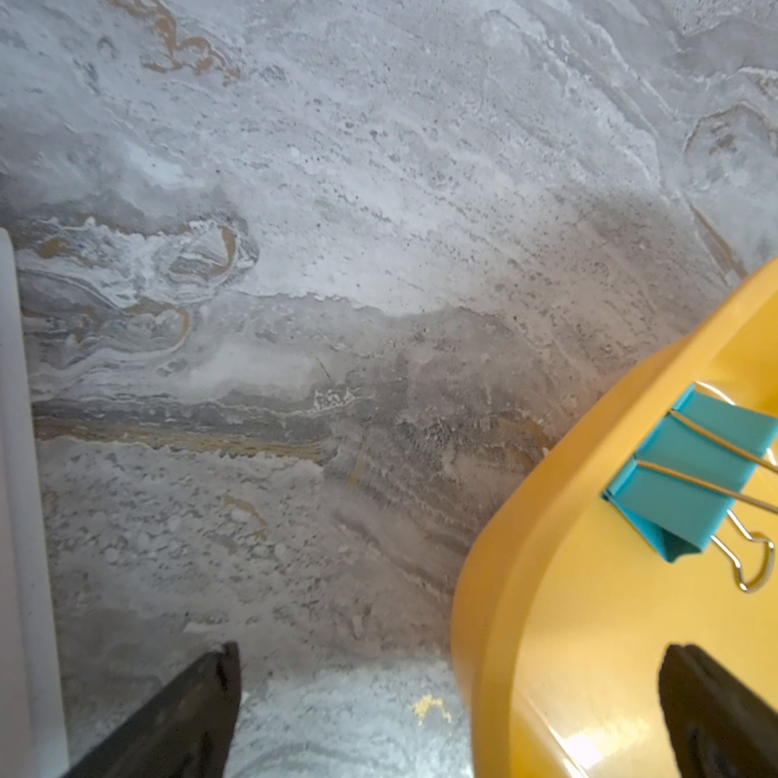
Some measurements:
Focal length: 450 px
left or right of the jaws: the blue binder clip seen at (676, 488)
Right.
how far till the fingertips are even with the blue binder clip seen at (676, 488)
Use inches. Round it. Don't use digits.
Two inches.
